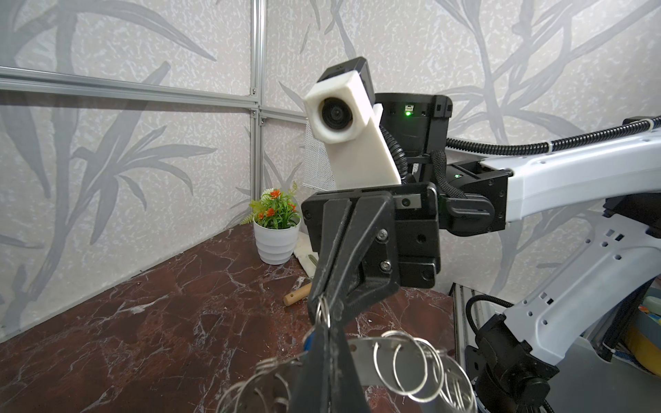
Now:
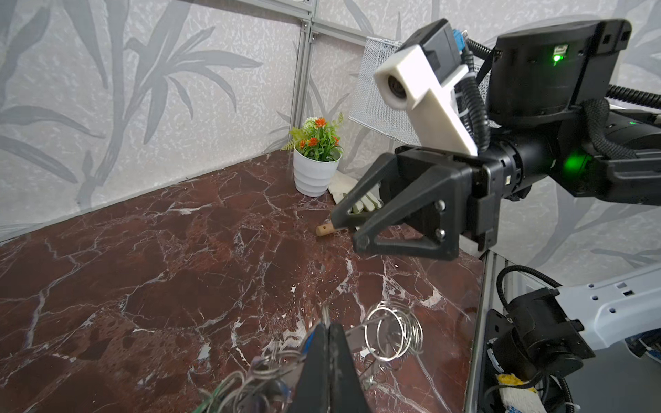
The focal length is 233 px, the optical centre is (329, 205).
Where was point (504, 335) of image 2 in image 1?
[483, 372]
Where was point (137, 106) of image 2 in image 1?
[83, 208]
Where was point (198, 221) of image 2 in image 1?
[152, 317]
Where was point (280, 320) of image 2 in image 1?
out of view
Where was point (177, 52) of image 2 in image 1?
[128, 153]
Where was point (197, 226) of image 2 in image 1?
[151, 324]
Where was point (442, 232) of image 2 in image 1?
moved
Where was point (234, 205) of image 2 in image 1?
[194, 291]
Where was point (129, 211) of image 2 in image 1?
[68, 323]
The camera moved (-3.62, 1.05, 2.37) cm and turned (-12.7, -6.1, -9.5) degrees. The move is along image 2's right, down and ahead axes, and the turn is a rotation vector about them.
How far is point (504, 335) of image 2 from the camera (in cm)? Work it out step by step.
In image 1: (483, 372)
Lens distortion: small, but non-square pixels can throw off triangulation
Depth by eye ≈ 38.8 cm
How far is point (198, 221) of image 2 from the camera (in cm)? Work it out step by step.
In image 1: (152, 317)
Lens distortion: small, but non-square pixels can throw off triangulation
Depth by eye ≈ 49.9 cm
